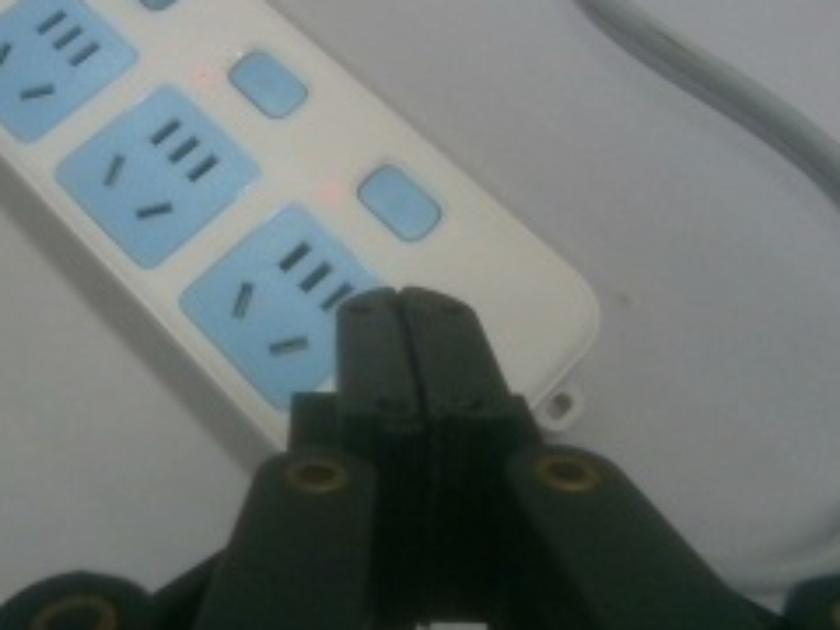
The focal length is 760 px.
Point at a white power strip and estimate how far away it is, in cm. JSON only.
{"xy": [246, 169], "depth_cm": 16.7}
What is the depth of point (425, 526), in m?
0.083
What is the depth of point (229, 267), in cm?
15.9
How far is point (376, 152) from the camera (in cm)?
16.9
